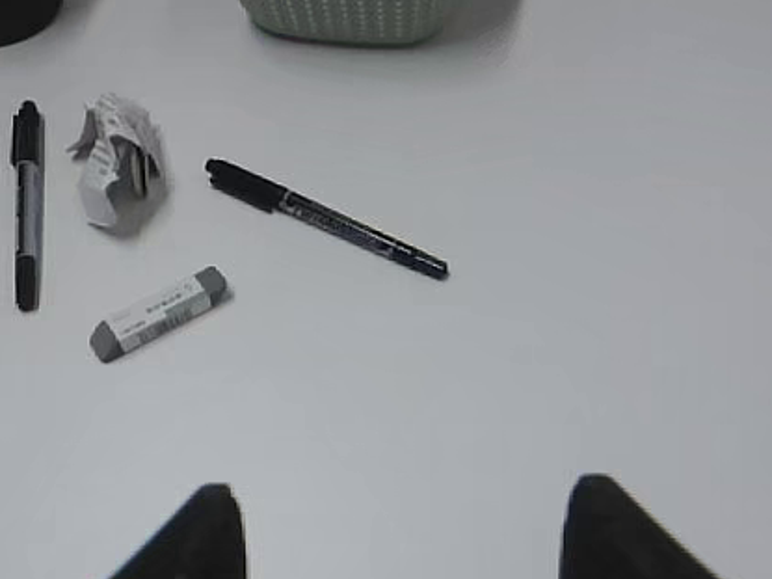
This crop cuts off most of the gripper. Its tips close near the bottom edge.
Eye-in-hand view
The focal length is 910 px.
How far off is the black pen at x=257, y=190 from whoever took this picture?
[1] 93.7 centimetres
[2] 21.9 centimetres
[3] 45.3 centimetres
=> [3] 45.3 centimetres
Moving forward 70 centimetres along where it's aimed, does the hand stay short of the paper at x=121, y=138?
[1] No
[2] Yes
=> [1] No
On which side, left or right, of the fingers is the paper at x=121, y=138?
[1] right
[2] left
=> [2] left
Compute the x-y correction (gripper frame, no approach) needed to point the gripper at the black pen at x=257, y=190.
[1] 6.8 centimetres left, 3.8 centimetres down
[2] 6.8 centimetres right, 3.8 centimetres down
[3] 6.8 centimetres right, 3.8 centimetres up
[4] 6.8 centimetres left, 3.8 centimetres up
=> [1] 6.8 centimetres left, 3.8 centimetres down
